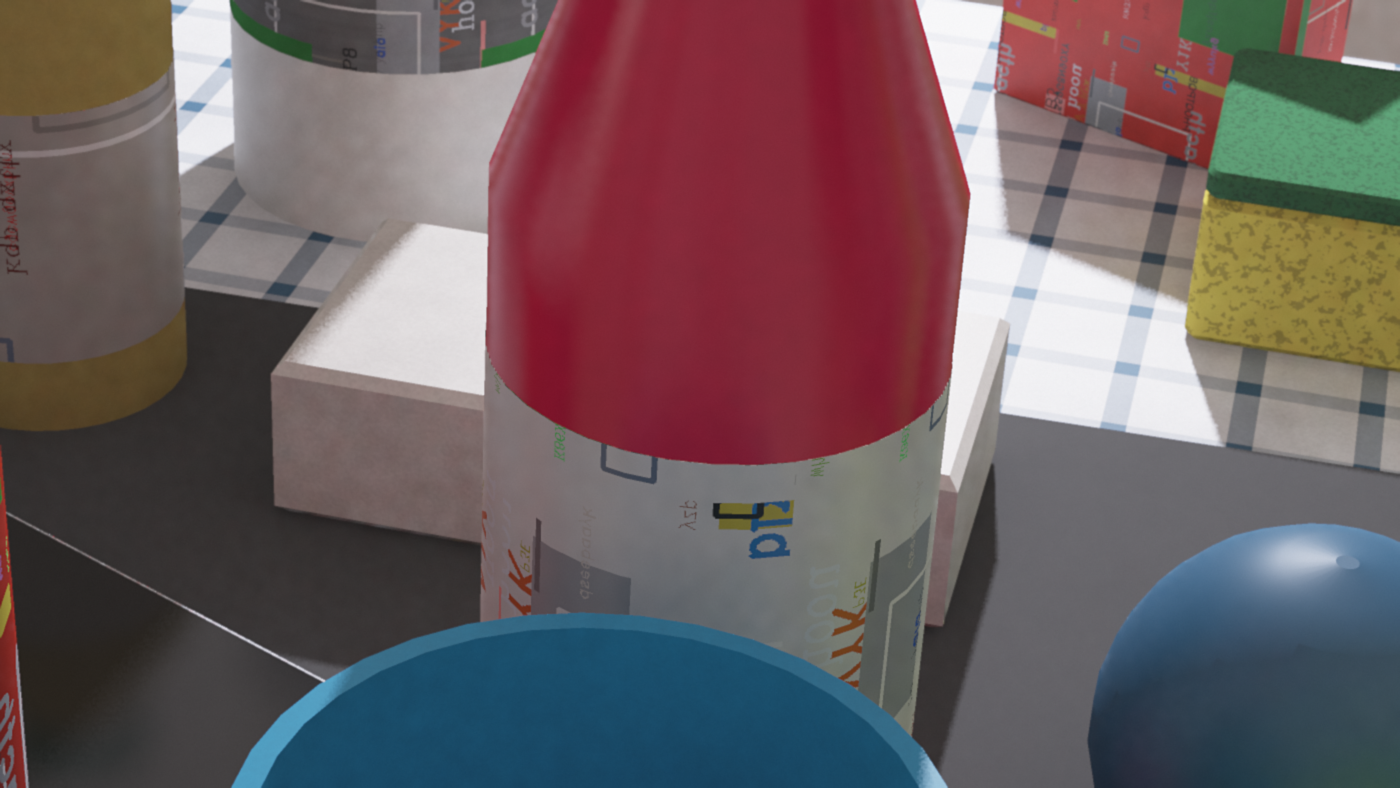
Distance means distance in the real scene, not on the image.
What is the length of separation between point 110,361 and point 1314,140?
24.9 cm

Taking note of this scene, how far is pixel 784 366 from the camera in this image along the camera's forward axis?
0.349 m

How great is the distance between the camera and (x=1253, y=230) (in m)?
0.603

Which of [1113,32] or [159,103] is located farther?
[1113,32]

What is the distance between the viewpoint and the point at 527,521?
0.372 meters

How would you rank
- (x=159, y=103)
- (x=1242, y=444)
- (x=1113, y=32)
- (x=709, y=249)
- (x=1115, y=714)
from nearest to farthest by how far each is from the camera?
(x=709, y=249) < (x=1115, y=714) < (x=159, y=103) < (x=1242, y=444) < (x=1113, y=32)

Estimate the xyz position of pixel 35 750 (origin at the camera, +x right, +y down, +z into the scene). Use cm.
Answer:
(-10.5, 5.7, 47.1)

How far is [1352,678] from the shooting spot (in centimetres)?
41.7

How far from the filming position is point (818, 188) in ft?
1.123

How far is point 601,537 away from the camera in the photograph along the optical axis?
0.364 meters

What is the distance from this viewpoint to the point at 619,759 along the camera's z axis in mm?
355

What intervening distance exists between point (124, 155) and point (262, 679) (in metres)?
0.112

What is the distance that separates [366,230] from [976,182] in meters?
0.141

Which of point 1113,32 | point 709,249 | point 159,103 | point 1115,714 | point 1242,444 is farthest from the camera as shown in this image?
point 1113,32

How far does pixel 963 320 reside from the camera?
0.557 metres

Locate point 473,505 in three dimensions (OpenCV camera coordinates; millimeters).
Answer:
(-41, 20, 535)

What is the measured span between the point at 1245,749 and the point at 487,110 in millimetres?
267

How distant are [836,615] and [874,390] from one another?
32 millimetres

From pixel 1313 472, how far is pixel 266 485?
0.661ft

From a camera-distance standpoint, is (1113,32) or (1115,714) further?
(1113,32)

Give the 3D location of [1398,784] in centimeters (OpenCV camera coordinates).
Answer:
(9.8, 5.5, 41.5)

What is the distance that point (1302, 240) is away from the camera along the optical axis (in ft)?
1.975

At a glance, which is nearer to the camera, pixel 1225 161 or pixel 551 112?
pixel 551 112
